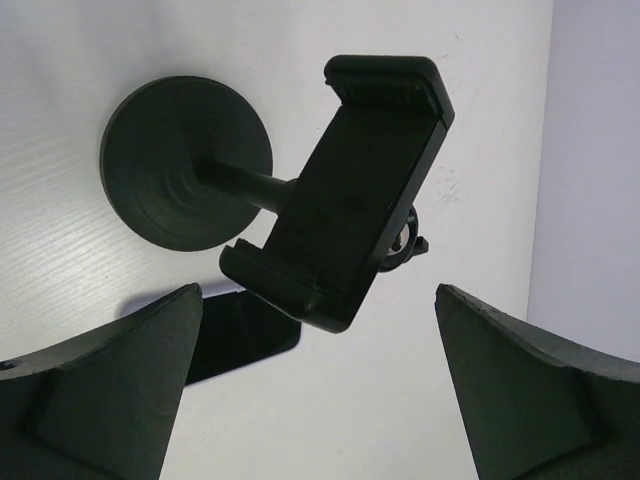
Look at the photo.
| the spot at pixel (199, 176) vs the slanted clamp plate near (362, 185) farther | The spot at pixel (199, 176). |
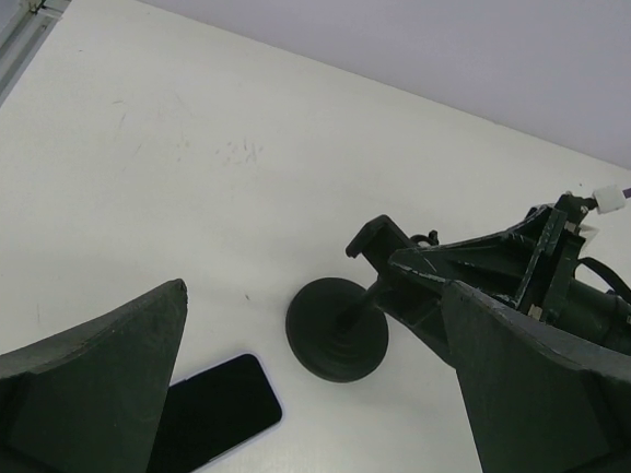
| the spot at pixel (229, 75) vs the spot at pixel (264, 459) farther | The spot at pixel (229, 75). |
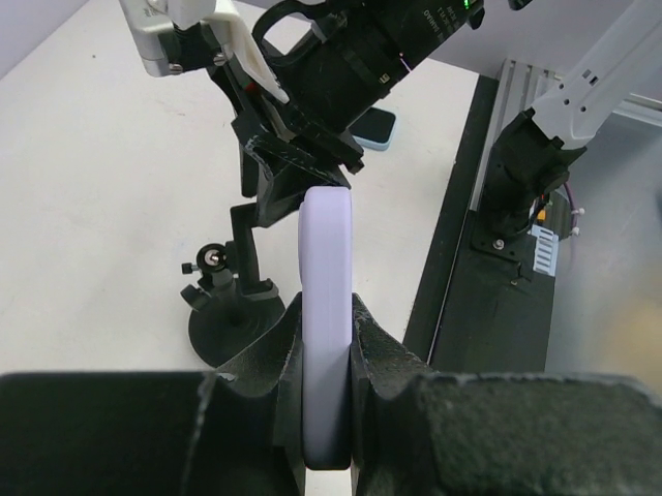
| the spot at pixel (273, 257) vs the phone near (326, 238) farther | The spot at pixel (273, 257). |
